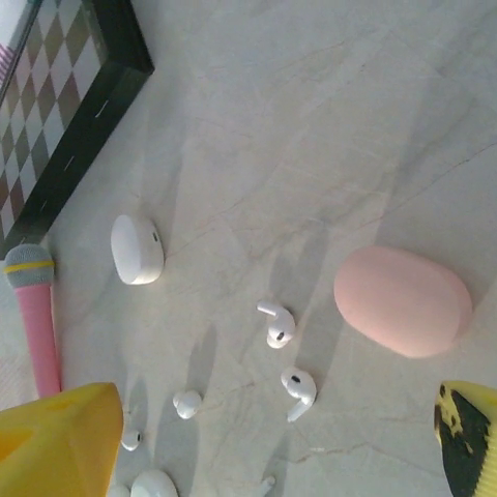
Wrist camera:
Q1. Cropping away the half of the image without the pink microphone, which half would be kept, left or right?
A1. left

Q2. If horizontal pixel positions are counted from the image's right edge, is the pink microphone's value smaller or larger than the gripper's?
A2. larger

